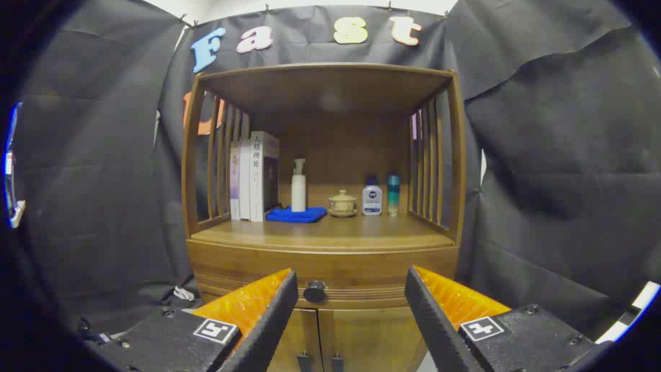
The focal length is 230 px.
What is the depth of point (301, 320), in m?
0.37
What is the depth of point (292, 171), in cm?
74.2
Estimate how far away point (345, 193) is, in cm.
70.6
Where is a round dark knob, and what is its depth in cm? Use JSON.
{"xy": [315, 294], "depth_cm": 35.3}
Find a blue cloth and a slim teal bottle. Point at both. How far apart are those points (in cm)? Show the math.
Blue cloth: at (279, 215), depth: about 61.4 cm
Slim teal bottle: at (394, 177), depth: about 71.8 cm
Gap across the image: about 35.4 cm
Depth gap = 71.8 - 61.4 = 10.4 cm
Total distance = sqrt(gap across the image^2 + depth gap^2) = sqrt(35.4^2 + 10.4^2) = 36.9 cm
